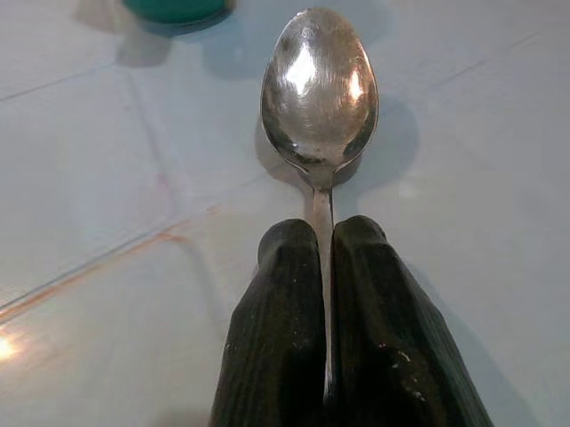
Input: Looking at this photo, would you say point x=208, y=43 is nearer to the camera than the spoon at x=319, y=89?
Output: No
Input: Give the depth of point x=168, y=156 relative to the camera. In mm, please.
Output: 133 millimeters
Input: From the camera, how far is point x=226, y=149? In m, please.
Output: 0.132 meters
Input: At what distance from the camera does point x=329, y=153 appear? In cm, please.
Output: 12.4 centimeters
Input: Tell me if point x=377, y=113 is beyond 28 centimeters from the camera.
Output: No
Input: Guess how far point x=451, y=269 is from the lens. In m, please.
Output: 0.103 meters
